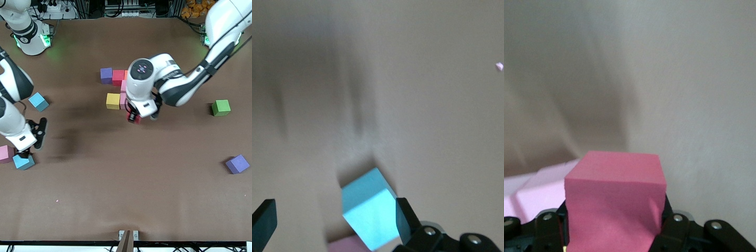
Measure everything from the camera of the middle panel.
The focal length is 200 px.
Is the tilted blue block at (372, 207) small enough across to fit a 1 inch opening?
Nope.

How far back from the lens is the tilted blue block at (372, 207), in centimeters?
22.8 centimeters.

